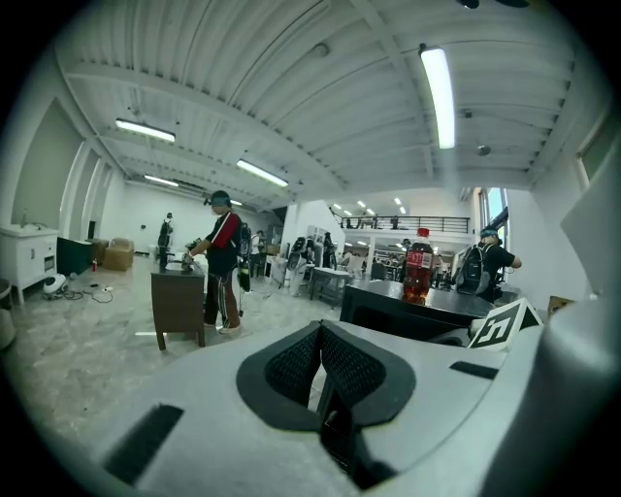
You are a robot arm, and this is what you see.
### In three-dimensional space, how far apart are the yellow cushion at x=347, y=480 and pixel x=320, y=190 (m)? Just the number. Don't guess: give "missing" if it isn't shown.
missing

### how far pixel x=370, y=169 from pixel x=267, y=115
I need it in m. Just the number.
2.05

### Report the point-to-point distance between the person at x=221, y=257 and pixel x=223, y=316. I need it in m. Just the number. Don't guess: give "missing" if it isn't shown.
0.75

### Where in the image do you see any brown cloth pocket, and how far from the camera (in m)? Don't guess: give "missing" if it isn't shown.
missing

